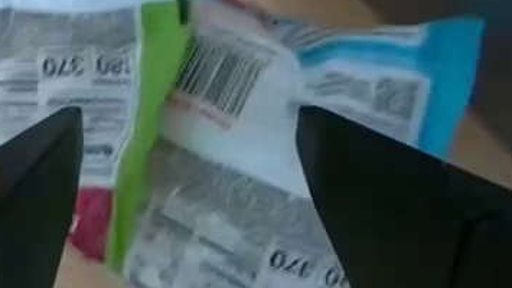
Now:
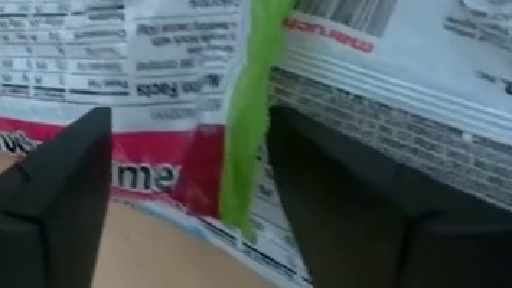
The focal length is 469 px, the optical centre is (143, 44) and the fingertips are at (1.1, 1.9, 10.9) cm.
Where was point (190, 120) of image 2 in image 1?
[87, 181]
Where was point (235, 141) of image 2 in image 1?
[120, 203]
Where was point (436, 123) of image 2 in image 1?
[270, 187]
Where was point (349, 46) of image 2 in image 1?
[215, 122]
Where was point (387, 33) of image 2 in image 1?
[242, 113]
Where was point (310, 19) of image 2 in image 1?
[187, 97]
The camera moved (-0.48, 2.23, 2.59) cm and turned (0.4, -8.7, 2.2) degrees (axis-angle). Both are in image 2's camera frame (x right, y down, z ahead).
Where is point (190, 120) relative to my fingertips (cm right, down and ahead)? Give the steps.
Match in image 1: (87, 181)
Lens distortion: small
Corrected for the turn = (87, 181) rotated by (-0.4, 8.7, -2.2) degrees = (164, 184)
Disparity in y = 184 - 120 = 64 px
Pixels from centre = 184 - 44 = 140 px
Depth = (focal length · move down - pixels from centre · move ahead) / disparity = (469 · 2.23 - 140 · 2.59) / 64 = (1045.87 - 362.6) / 64 = 683.27 / 64 = 10.7 cm
Right of the camera = (x - centre x) · depth / focal length = (190 - 143) · 10.7 / 469 = 1.1 cm
Down from the camera = (y - centre y) · depth / focal length = (120 - 44) · 10.7 / 469 = 1.7 cm
Offset = (right, down, depth) - fingertips = (1.1, 1.7, 10.7) - (1.1, 1.9, 10.9) = (0.0, -0.2, -0.2) cm
Would closing now pinch that exact spot? yes
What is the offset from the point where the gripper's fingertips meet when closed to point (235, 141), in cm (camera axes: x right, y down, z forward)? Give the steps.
Match in image 1: (120, 203)
Lens distortion: small
Corrected for the turn = (120, 203) rotated by (-0.4, 8.7, -2.2) degrees = (198, 207)
Disparity in y = 207 - 141 = 66 px
Pixels from centre = 207 - 44 = 163 px
Depth = (focal length · move down - pixels from centre · move ahead) / disparity = (469 · 2.23 - 163 · 2.59) / 66 = (1045.87 - 422.17) / 66 = 623.7 / 66 = 9.5 cm
Right of the camera = (x - centre x) · depth / focal length = (235 - 143) · 9.5 / 469 = 1.9 cm
Down from the camera = (y - centre y) · depth / focal length = (141 - 44) · 9.5 / 469 = 2.0 cm
Offset = (right, down, depth) - fingertips = (1.9, 2.0, 9.5) - (1.1, 1.9, 10.9) = (0.8, 0.1, -1.4) cm
Would closing now pinch that exact spot? yes
